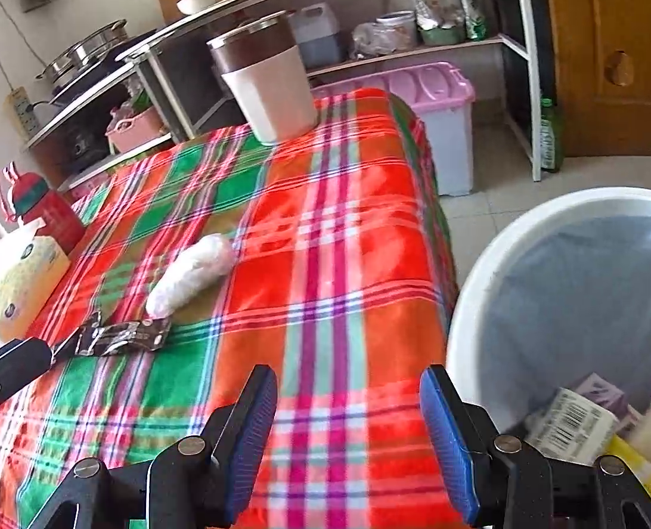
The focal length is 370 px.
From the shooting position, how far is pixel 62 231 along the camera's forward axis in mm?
394

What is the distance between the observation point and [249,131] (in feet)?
1.438

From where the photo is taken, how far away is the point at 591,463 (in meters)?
0.131

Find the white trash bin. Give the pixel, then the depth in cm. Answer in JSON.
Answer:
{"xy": [474, 300], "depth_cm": 15.8}

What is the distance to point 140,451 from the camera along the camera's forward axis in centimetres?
16.4

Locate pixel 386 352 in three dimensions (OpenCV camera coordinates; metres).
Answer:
(0.028, 0.040, 0.165)

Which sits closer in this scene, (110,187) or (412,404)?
(412,404)

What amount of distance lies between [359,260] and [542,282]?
113 millimetres

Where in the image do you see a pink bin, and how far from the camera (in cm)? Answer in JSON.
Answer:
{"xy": [438, 110], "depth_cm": 80.8}

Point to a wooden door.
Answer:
(641, 20)

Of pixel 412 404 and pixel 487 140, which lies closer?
pixel 412 404

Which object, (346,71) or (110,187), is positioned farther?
(346,71)

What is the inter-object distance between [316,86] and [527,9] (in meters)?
0.744

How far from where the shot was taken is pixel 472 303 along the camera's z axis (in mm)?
157

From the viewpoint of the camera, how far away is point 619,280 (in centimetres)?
18.9

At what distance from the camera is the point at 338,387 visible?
0.161m

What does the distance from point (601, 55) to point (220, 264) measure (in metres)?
1.184

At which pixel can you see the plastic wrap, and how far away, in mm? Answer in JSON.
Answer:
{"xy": [191, 277], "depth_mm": 228}

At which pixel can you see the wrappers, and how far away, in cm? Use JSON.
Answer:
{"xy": [122, 336], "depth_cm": 22.5}

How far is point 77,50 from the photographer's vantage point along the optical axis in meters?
0.912

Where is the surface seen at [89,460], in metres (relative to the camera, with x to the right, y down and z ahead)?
(-0.058, 0.046, 0.065)

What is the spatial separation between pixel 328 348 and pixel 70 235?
421mm
